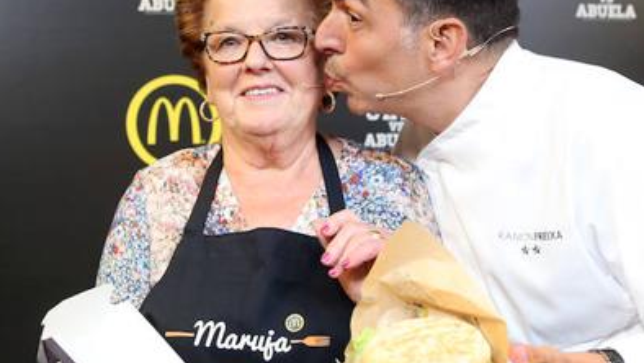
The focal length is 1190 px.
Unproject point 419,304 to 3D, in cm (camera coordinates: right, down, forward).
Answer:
(13, 16, 158)

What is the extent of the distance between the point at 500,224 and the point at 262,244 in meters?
0.35

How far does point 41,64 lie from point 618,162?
70.8 inches

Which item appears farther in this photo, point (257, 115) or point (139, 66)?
point (139, 66)

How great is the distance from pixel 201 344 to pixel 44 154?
1.43 meters

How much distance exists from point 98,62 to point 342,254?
1558mm

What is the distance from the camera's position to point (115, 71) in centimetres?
303

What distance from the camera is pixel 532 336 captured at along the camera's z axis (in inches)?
68.7

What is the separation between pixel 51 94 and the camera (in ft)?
9.82

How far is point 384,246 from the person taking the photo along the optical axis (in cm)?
160

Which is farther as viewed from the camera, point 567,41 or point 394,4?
point 567,41

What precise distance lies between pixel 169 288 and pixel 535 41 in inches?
71.4

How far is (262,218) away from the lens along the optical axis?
1830 millimetres

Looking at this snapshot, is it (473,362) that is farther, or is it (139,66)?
(139,66)

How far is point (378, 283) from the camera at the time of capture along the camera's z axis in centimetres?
159

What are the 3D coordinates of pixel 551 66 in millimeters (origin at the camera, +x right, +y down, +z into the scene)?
(344, -173, 1788)

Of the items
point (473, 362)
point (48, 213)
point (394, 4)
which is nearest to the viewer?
point (473, 362)

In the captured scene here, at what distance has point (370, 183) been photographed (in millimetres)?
1836

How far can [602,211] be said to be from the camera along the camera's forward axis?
1625 mm

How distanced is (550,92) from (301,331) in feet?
1.64

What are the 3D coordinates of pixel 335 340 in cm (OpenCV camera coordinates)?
(2, 23, 171)

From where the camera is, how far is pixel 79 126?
301cm

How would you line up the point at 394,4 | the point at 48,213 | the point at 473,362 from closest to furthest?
the point at 473,362
the point at 394,4
the point at 48,213
